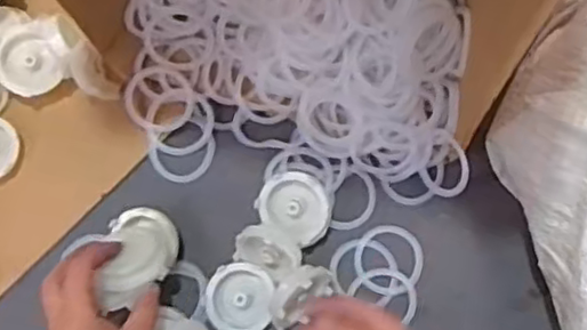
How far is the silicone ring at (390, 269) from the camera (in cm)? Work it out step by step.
Opposite edges: (384, 224), (384, 305)
Physical size ≈ 6.8 cm
Apparent size = 305 - 224 = 81 px
Focal length ≈ 720 px
Depth = focal length * physical size / apparent size = 720 * 6.8 / 81 = 60.4 cm
